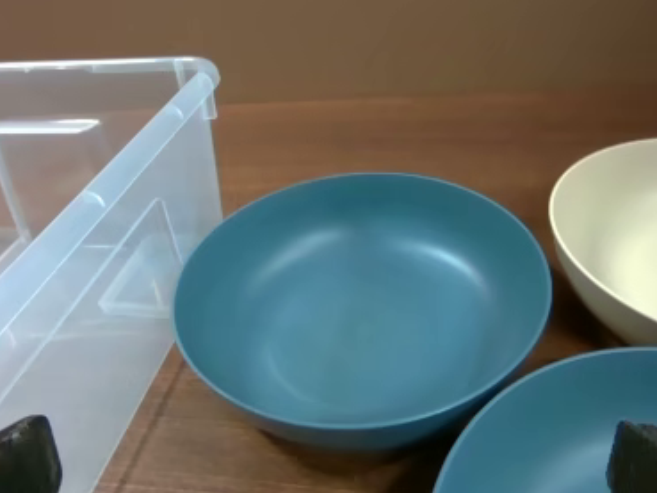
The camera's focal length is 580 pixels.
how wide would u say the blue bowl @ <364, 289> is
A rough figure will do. I'd estimate 0.19 m.
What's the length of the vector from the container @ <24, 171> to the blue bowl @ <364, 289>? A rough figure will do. I'd say 0.26 m.
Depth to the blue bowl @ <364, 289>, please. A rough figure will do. Close to 0.37 m.
